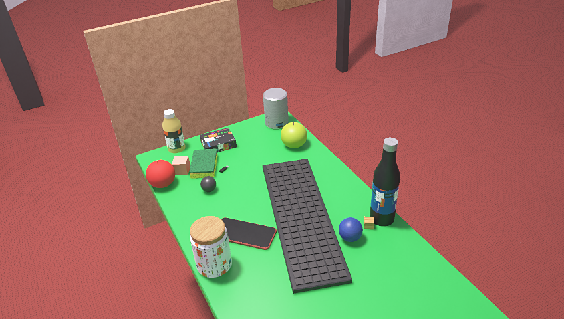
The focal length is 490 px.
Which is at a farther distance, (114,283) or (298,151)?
(114,283)

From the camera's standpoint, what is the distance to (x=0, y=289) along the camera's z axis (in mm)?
1838

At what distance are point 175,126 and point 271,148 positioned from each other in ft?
0.939

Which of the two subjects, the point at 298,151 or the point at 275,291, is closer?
the point at 275,291

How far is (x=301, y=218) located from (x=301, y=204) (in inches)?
2.00

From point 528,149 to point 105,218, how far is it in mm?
2013

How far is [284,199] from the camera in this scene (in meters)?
1.239

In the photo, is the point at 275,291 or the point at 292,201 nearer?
the point at 275,291

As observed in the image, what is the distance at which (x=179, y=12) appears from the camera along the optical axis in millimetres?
1637

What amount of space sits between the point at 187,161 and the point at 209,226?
14.59 inches

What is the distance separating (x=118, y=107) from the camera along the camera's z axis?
1712 millimetres

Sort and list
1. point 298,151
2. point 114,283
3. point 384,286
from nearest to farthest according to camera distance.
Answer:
point 384,286, point 298,151, point 114,283

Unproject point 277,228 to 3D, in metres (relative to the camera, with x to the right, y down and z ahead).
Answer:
(-0.010, 0.166, 1.164)

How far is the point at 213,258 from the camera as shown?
1028 millimetres

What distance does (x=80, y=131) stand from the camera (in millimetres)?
2670

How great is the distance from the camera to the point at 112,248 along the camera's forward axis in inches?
77.92

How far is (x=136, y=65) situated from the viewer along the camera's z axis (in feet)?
5.454

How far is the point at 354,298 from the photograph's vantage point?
1014 millimetres

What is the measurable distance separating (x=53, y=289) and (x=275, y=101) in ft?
3.712

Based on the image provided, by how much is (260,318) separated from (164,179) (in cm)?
48.0

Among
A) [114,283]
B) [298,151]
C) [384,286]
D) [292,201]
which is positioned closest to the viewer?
[384,286]

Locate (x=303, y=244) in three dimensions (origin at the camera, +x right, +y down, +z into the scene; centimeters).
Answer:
(5.0, 19.5, 111.6)

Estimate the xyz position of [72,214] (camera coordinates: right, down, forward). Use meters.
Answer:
(-0.923, 0.245, 2.146)
